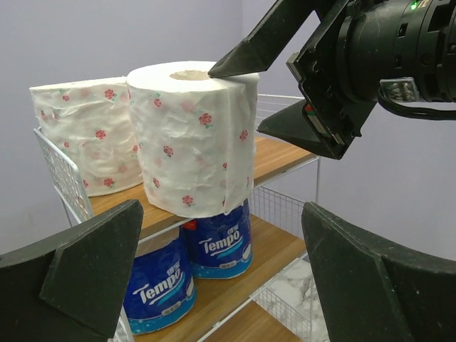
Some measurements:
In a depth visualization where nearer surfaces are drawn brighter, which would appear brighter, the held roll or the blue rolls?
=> the held roll
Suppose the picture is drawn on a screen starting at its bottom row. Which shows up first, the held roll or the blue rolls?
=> the blue rolls
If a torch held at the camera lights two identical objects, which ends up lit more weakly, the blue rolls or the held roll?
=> the blue rolls
